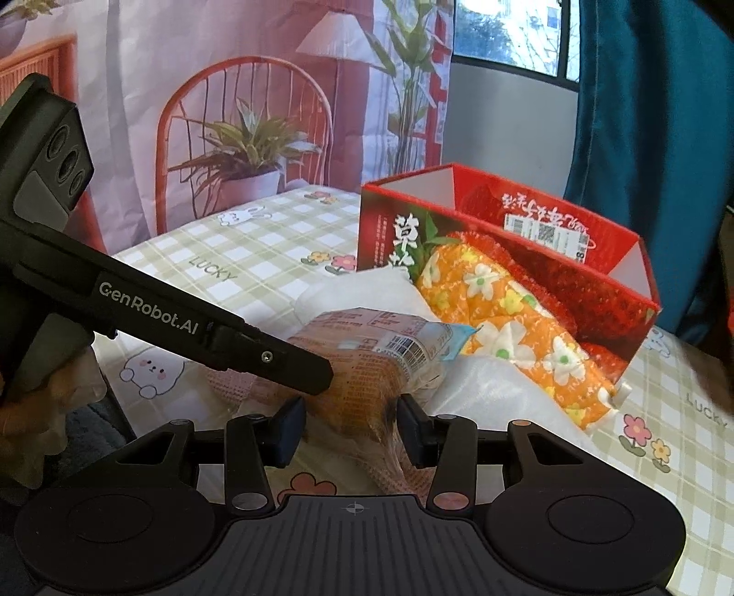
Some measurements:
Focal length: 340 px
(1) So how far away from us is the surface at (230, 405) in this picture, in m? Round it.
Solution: Somewhere near 0.26 m.
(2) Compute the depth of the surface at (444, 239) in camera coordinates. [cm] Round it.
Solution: Roughly 30 cm from the viewpoint.
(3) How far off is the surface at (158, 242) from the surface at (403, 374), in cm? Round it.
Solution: The distance is about 52 cm.
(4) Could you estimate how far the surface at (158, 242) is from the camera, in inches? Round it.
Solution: Its depth is about 20 in.
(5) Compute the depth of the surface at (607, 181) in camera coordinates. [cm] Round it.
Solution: It's about 39 cm away.
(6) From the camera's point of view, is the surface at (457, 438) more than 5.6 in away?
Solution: Nope
